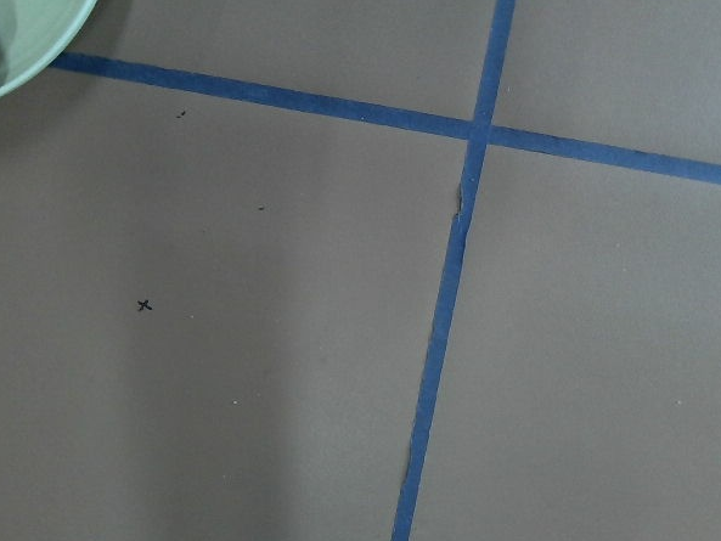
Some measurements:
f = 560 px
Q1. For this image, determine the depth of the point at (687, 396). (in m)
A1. 0.323

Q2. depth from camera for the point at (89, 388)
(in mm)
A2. 319

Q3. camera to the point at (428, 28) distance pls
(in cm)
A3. 29.7

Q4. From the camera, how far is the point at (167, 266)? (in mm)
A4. 311

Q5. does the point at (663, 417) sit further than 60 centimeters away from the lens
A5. no

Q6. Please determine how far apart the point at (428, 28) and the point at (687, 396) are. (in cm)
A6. 25.3

